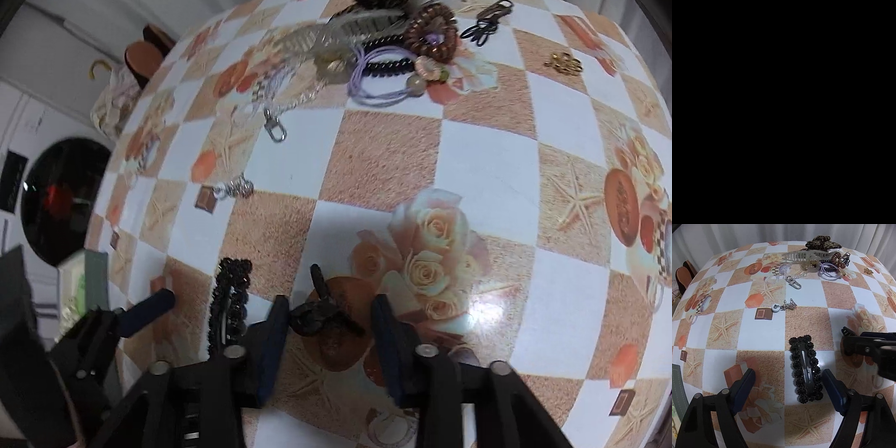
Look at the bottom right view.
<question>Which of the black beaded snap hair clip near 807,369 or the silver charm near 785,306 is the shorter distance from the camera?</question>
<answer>black beaded snap hair clip</answer>
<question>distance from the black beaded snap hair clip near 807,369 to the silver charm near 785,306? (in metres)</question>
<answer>0.091</answer>
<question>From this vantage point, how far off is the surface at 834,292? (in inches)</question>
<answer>6.3</answer>
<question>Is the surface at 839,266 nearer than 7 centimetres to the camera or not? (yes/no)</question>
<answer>No.</answer>
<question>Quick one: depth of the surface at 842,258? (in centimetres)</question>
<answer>21.4</answer>
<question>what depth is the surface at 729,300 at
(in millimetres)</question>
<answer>167</answer>
